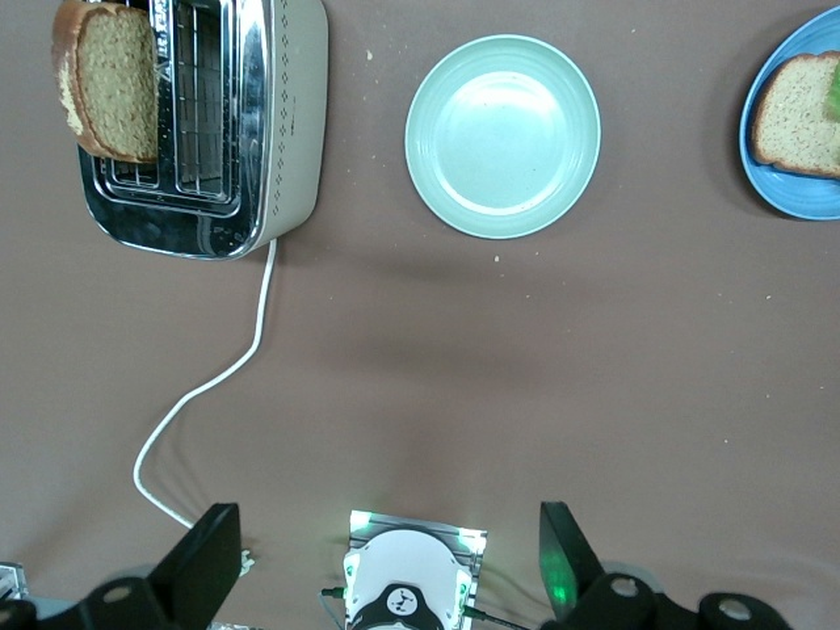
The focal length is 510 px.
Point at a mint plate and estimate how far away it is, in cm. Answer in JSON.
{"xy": [502, 135], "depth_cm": 53.3}
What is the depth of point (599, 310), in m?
0.596
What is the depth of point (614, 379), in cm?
62.5
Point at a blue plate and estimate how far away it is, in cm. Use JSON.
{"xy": [789, 198], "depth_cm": 52.8}
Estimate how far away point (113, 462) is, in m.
0.728
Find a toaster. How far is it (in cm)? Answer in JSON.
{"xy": [282, 118], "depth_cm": 40.8}
